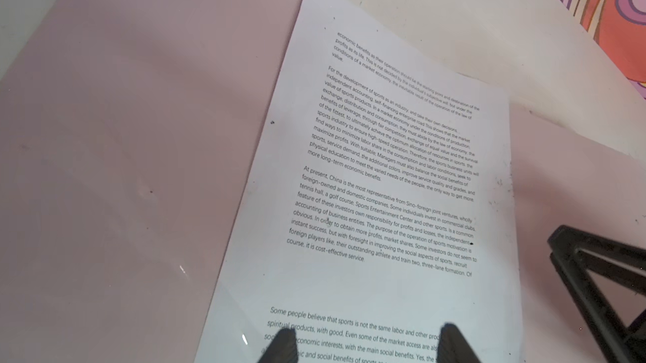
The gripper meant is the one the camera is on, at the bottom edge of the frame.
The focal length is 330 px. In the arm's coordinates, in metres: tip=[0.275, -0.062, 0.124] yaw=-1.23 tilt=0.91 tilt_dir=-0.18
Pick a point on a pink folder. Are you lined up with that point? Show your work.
Pink folder: at (52, 251)
Where the gripper would land if lowered vertically: (247, 309)
Gap right in the image ~ -0.087 m
Gap up in the image ~ 0.028 m
Image right, in the arm's axes = (cos(yaw), sin(yaw)) = (cos(-1.23), sin(-1.23)) = (0.334, -0.942)
Image up, in the arm's axes = (-sin(yaw), cos(yaw)) = (0.942, 0.334)
Move = gap right * image right + gap up * image up = -0.087 * (0.334, -0.942) + 0.028 * (0.942, 0.334) = (-0.003, 0.091) m
Target = tip + move = (0.275, -0.062) + (-0.003, 0.091) = (0.272, 0.029) m
Length of the move = sqrt((-0.003)**2 + 0.091**2) = 0.091 m
Lined up (within 0.02 m)? 0.091 >= 0.02, so no
